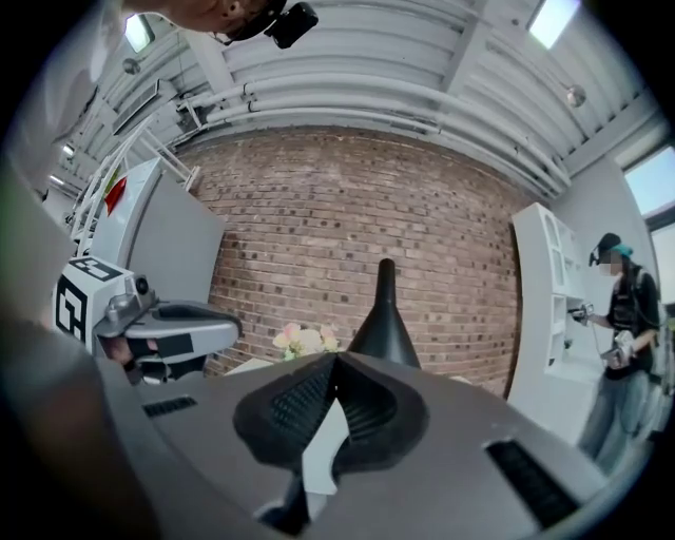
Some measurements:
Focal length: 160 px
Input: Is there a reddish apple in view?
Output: No
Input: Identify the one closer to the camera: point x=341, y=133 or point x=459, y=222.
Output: Point x=459, y=222 is closer to the camera.
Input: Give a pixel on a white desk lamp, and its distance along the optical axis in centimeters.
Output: I can't tell, because I don't see any white desk lamp.
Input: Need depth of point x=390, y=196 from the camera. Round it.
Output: I'd say 95 centimeters.
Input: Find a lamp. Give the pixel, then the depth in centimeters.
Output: x=384, y=317, 28 centimeters
